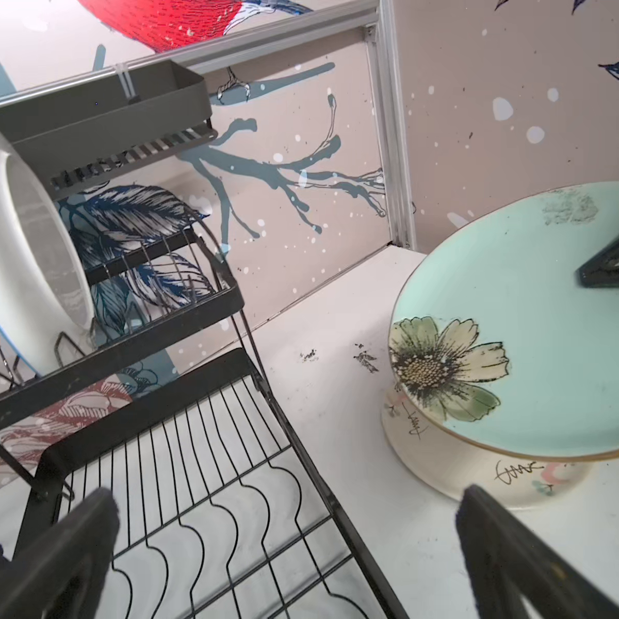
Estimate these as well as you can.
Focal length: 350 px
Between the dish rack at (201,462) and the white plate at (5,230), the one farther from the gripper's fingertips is the dish rack.
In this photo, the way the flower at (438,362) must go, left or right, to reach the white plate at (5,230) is left.
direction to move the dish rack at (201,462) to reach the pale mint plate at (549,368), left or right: right
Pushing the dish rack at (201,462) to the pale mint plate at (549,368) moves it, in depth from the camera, closer
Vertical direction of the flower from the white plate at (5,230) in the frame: down
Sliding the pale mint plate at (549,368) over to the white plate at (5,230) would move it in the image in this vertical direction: up.
